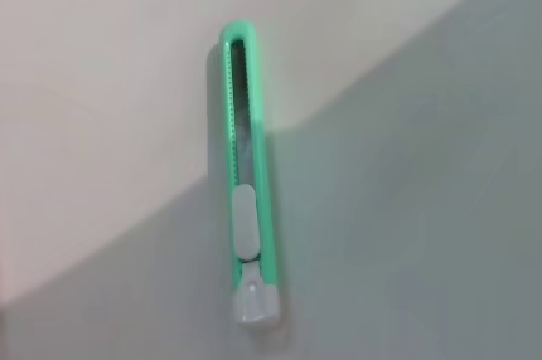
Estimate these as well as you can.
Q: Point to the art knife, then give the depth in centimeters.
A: (246, 194), 27.3 centimetres
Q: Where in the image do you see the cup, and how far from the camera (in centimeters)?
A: no cup in view
